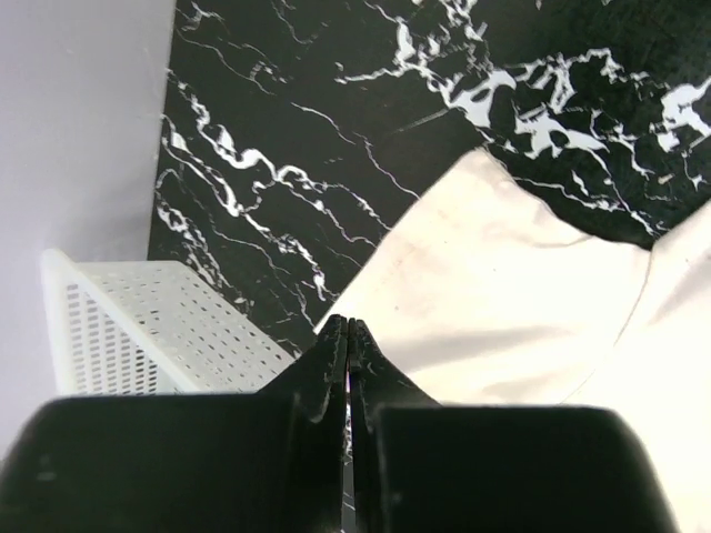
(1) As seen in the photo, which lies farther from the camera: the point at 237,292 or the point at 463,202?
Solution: The point at 237,292.
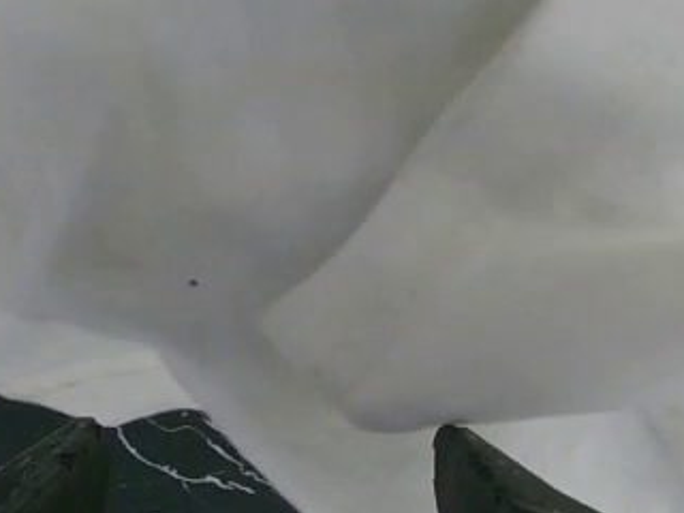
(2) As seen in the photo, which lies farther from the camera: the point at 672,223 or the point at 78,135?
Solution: The point at 78,135.
